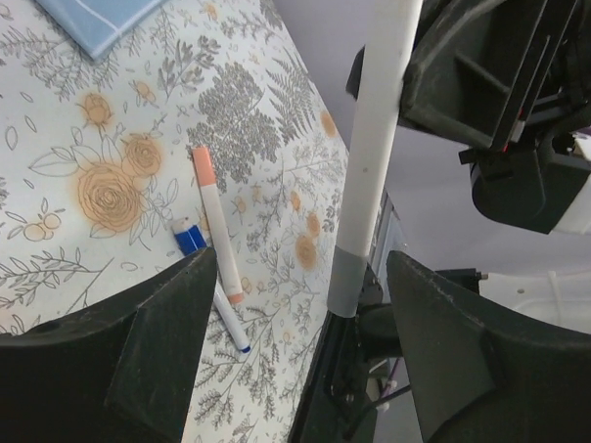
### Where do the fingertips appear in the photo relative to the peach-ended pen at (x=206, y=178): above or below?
below

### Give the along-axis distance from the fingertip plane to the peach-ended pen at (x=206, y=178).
around 0.125 metres

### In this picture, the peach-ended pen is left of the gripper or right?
left

